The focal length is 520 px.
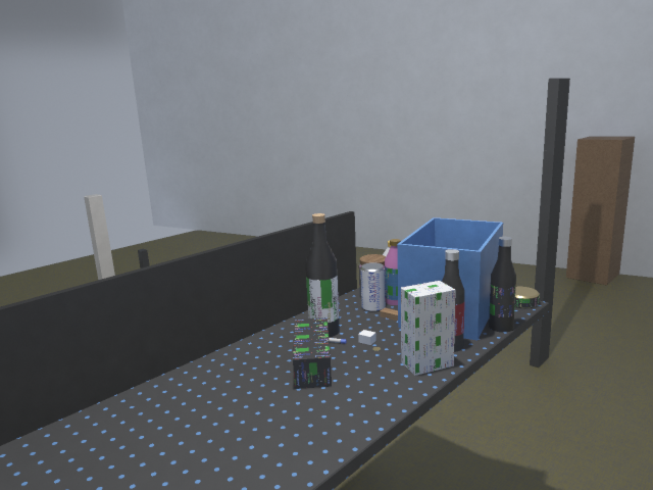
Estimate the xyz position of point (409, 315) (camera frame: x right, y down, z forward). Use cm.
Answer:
(17.2, 14.7, 107.5)

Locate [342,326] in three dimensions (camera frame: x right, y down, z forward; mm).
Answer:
(41, 210, 1346)

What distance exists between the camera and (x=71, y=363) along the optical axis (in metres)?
1.222

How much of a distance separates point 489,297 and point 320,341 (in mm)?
481

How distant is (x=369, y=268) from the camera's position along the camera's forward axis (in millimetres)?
1397

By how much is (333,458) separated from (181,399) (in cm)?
36.2

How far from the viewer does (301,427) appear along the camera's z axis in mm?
940

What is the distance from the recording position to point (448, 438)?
2.192 meters

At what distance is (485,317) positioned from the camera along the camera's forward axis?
1295mm

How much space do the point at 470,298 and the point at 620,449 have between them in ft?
4.557

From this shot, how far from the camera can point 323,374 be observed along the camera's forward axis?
1.058m

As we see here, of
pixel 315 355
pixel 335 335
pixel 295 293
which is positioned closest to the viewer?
pixel 315 355

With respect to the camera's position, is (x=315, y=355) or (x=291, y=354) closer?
(x=315, y=355)

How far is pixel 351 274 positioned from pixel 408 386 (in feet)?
2.879

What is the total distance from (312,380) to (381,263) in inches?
19.92

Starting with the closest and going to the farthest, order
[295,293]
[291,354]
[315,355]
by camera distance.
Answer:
[315,355], [291,354], [295,293]

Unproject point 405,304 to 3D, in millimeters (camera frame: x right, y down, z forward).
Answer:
(165, 125, 1086)

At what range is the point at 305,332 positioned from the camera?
1167 mm

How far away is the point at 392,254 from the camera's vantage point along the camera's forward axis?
143.3 cm

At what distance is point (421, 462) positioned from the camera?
6.746 ft

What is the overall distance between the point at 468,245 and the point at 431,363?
49.4 centimetres

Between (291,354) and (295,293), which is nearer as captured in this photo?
(291,354)

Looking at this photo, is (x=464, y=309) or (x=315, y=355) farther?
(x=464, y=309)
